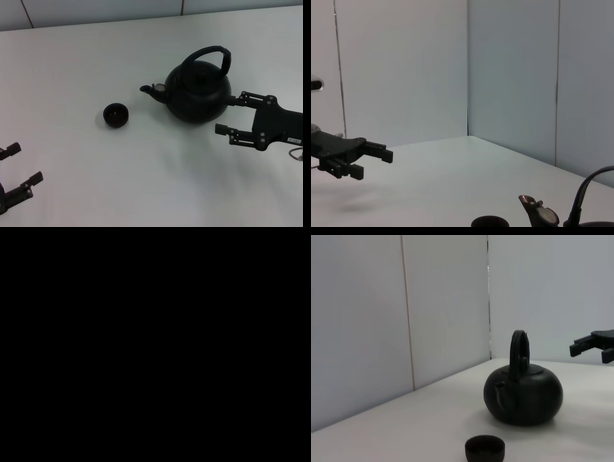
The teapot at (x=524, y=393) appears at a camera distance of 448 millimeters.
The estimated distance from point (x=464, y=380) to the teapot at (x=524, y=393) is 341 millimeters.
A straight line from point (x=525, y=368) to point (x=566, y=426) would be 111 millimeters long.
